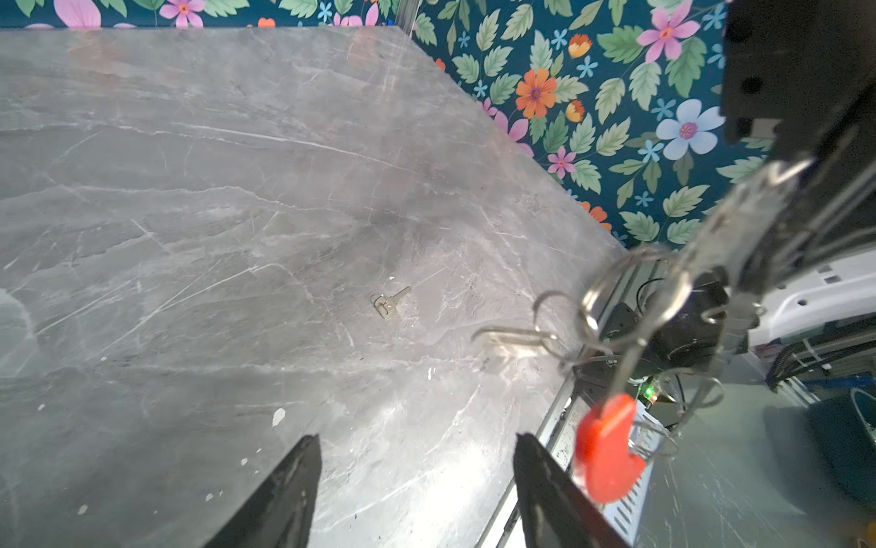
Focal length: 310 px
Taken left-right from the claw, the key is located 4 centimeters to the left.
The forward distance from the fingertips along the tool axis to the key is 23 centimeters.
